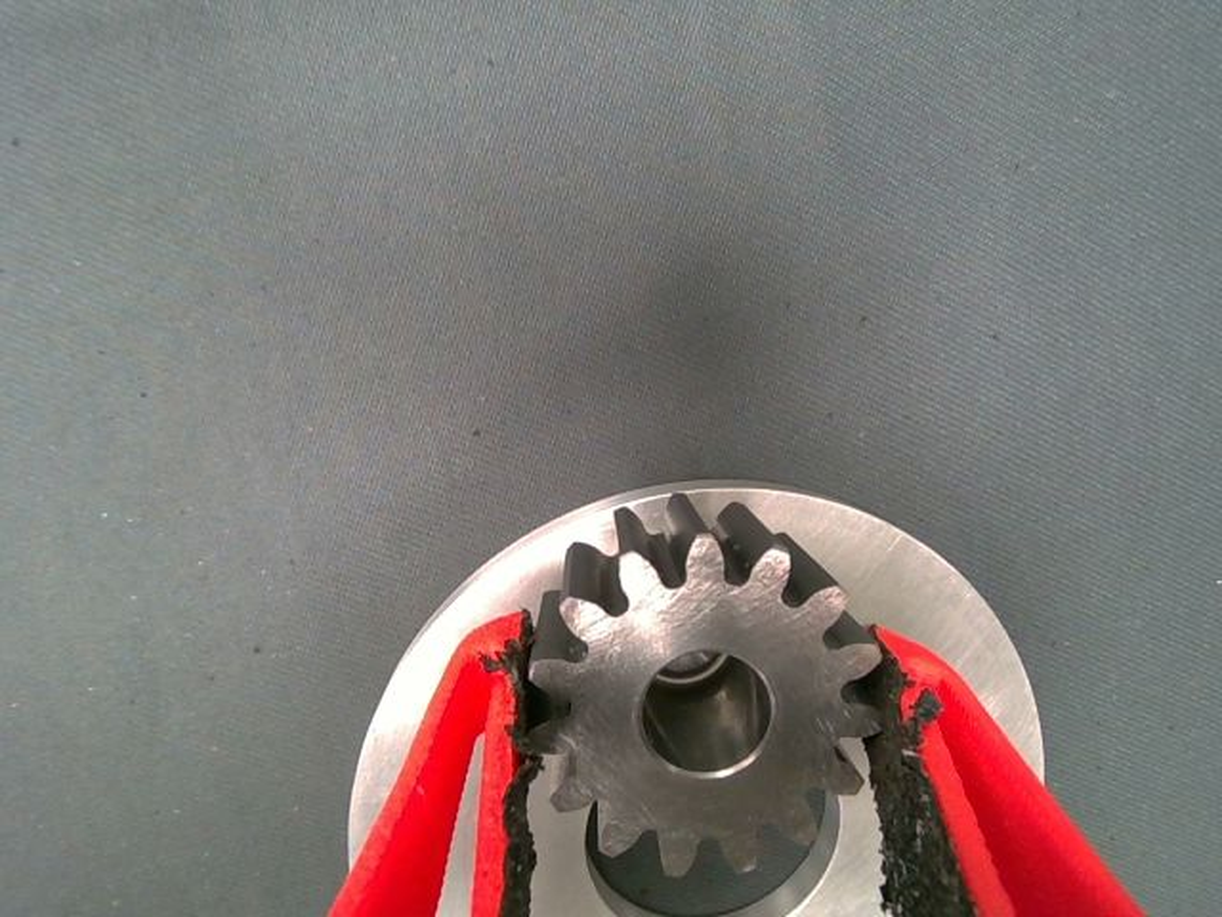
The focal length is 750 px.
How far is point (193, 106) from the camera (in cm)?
11.6
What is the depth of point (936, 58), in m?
0.126
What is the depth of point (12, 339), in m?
0.118
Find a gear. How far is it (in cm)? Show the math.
Location: (722, 650)
Edge pixels: (531, 680), (853, 690)
Size in the image = sqrt((853 - 531)^2 + (690 - 680)^2) = 322 px
Physical size: about 3.7 cm
Depth = focal length * physical size / size in the image = 750 * 3.7 / 322 = 8.6 cm
